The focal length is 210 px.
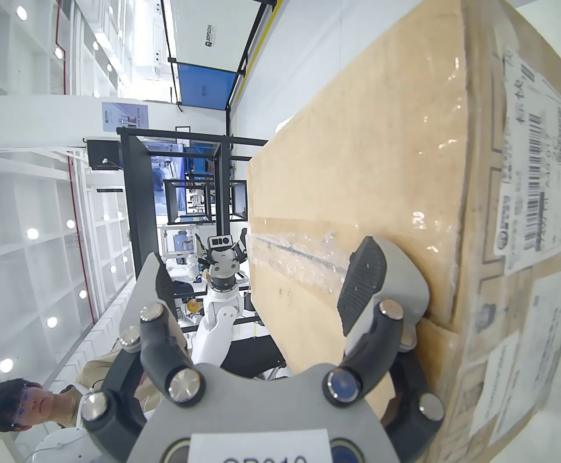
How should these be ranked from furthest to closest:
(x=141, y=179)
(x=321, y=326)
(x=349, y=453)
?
(x=141, y=179), (x=321, y=326), (x=349, y=453)

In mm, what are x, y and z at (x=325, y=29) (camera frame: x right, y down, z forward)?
(348, -1344, 1306)

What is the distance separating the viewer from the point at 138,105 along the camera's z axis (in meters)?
2.889

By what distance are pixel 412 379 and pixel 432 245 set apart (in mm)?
48

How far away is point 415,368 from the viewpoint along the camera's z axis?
71 mm

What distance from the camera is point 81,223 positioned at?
4307 millimetres

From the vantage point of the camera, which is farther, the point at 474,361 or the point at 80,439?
the point at 80,439

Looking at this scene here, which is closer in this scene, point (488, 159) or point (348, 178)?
point (488, 159)

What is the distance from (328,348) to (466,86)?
179 mm

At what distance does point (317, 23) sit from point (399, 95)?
1.926m

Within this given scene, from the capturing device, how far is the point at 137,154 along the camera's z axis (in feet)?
2.456

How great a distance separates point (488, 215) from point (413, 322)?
0.144 ft

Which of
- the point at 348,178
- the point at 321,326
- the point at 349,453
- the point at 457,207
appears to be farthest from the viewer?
the point at 321,326

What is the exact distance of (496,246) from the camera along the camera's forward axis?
0.067 m

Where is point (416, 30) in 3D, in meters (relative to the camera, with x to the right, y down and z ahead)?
(0.058, -0.082, 0.076)

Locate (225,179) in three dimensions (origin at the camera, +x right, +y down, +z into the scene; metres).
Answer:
(-0.186, -0.194, 0.807)

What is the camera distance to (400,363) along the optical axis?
0.241 ft

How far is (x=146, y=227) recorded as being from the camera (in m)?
0.814

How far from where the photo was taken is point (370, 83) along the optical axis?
0.104 m

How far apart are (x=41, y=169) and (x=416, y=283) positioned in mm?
5841

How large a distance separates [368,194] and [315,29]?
76.50 inches

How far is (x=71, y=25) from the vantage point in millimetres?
2861

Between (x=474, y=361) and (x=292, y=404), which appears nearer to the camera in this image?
(x=292, y=404)
